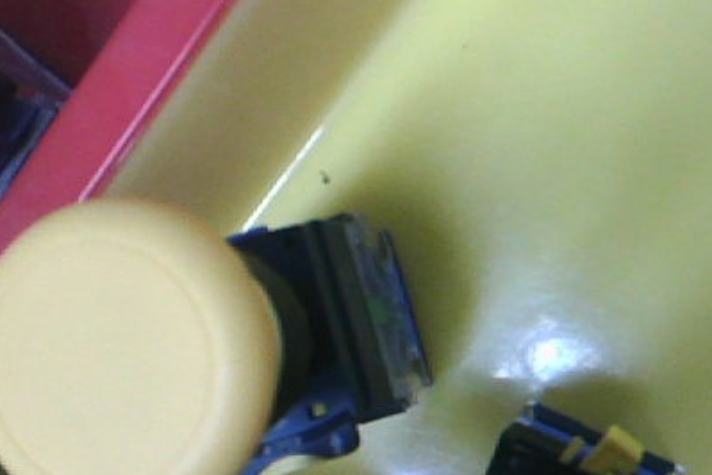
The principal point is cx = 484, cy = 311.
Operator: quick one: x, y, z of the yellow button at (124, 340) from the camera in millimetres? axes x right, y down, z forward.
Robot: [-42, 3, 102]
